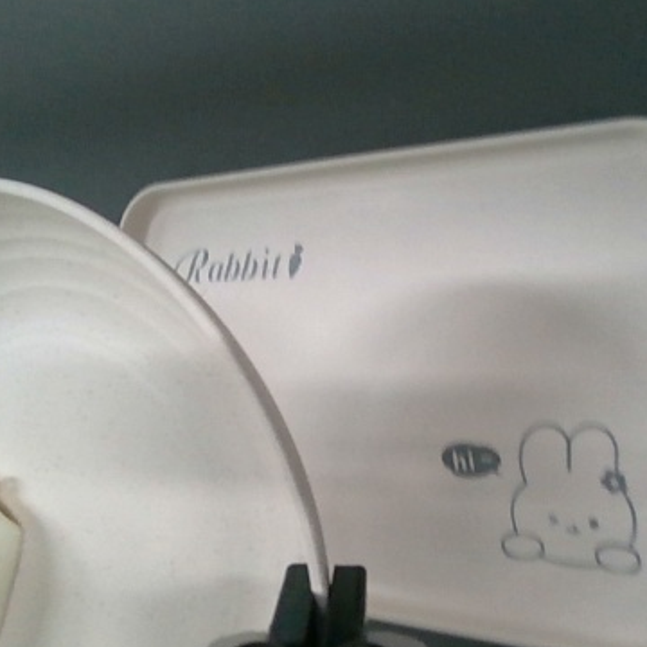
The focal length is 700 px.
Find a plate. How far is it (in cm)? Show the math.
Pixel: (478, 324)
Edge pixels: (414, 150), (482, 639)
Span in pixels = √((482 − 414)² + (639 − 150)²) = 494 px
True span ≈ 22.2 cm
Depth = focal length × true span / span in pixels = 700 × 22.2 / 494 = 31.5 cm
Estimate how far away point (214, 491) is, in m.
0.168
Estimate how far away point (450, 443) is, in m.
0.313
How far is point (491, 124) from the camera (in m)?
0.294
